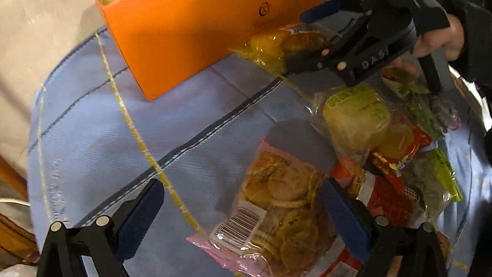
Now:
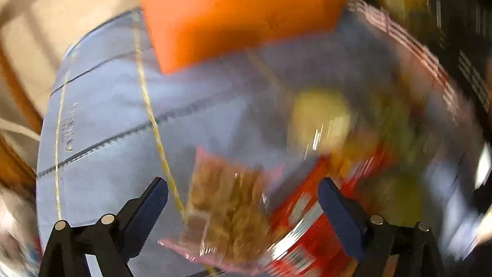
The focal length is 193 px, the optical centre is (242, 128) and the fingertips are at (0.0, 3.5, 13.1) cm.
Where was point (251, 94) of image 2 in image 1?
[270, 103]
